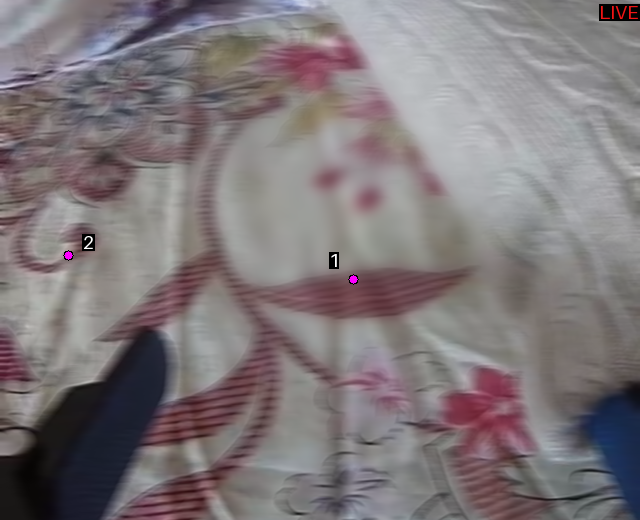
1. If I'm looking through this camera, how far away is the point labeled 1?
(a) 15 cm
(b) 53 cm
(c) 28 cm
a
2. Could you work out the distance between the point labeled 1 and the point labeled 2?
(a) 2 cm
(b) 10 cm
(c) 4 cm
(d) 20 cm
b
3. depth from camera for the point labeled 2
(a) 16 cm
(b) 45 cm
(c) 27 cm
a
